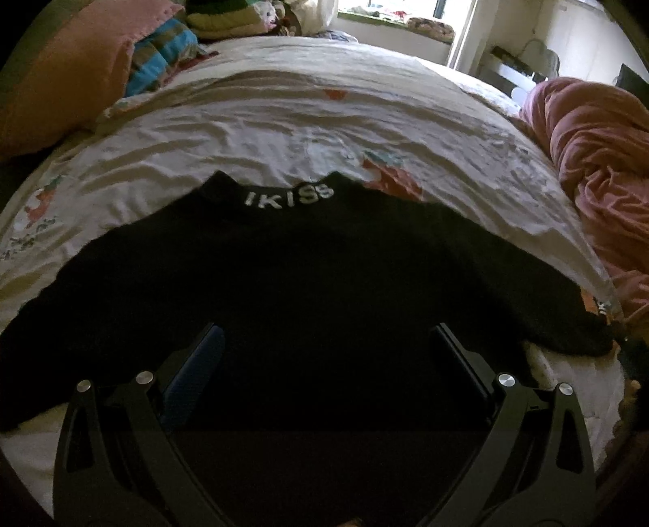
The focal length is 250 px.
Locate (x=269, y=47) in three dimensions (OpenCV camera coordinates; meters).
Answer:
(-0.236, -0.922, 0.780)

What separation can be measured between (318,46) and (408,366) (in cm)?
128.8

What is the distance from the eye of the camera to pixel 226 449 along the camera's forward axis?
0.111 m

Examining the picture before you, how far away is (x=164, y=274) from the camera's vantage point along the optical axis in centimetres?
18.0

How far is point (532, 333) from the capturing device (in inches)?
6.83

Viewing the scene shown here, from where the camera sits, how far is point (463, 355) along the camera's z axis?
0.266ft

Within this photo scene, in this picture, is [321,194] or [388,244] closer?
[388,244]

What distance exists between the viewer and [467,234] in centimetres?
24.2

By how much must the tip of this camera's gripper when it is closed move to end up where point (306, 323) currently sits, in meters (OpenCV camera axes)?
(-0.012, 0.010, 0.040)

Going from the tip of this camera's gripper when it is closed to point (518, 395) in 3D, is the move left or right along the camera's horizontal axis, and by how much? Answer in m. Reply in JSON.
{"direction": "right", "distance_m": 0.062}

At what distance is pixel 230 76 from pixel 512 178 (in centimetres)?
59.8

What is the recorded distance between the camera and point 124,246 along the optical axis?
0.188 metres

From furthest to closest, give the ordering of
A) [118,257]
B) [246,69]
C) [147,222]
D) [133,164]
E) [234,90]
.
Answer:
[246,69]
[234,90]
[133,164]
[147,222]
[118,257]

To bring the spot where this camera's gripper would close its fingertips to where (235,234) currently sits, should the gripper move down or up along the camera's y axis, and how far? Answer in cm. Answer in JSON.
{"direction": "up", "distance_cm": 5.6}

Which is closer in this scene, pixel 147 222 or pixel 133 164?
pixel 147 222

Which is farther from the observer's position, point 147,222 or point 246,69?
point 246,69

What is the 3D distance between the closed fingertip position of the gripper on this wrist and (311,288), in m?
0.059

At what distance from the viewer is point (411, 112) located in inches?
16.35

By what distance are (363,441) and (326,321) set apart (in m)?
0.089

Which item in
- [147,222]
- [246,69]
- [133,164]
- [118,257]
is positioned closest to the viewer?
[118,257]

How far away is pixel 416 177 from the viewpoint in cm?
30.4

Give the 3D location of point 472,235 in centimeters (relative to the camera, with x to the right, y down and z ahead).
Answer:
(16.7, -2.6, 24.5)

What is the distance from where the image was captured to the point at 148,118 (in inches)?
12.96

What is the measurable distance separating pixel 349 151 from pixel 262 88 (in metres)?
0.250

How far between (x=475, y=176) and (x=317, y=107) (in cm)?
28.6

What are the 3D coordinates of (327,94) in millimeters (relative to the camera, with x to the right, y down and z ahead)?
(7, -316, 406)

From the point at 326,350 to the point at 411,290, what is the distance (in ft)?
0.288
